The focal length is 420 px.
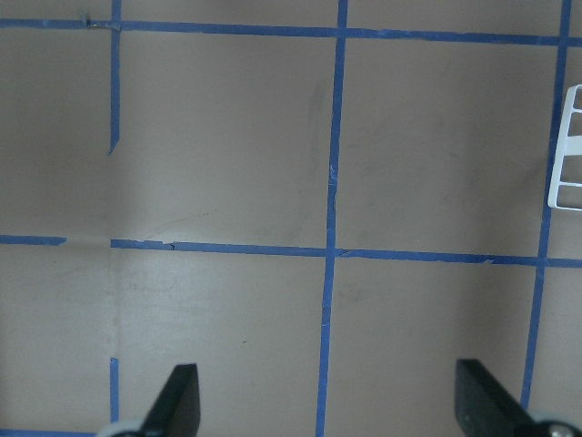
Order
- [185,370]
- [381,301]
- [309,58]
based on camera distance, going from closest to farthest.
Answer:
[185,370]
[309,58]
[381,301]

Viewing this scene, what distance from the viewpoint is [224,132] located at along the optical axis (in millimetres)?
464

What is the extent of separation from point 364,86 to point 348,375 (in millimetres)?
328

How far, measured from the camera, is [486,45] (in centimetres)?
44.8

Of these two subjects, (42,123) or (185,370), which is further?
(42,123)

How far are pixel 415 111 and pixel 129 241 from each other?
349 mm

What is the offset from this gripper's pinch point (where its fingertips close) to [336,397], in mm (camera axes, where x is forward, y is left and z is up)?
(336, -40, -152)

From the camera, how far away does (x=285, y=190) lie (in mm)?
470

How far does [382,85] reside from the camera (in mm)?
455

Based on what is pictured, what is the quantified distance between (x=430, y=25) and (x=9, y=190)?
1.634 ft

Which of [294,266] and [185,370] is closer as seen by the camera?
[185,370]

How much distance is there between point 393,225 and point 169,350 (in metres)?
0.296

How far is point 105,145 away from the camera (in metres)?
0.468

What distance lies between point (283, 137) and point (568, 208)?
32.1cm

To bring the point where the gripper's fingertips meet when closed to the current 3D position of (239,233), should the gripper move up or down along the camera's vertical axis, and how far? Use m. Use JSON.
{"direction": "up", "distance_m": 0.041}

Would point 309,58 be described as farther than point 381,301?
No

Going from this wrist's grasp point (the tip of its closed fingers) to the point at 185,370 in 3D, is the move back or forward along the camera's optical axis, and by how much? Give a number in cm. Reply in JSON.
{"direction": "back", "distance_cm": 2.2}

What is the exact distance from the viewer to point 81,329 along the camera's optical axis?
1.620 feet

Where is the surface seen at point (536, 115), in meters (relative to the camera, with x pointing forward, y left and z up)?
(0.455, -0.263, 0.112)

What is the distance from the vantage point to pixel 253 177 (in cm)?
46.9

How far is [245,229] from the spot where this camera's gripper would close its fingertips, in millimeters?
326

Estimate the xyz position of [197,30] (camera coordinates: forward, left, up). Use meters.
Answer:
(0.451, 0.101, 0.200)

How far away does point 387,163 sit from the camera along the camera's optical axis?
1.524ft

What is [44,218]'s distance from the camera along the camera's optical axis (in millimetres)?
480

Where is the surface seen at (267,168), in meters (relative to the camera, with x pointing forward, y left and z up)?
(0.468, 0.028, 0.055)

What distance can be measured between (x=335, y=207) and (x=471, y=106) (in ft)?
0.595

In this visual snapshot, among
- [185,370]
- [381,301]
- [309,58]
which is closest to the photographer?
[185,370]
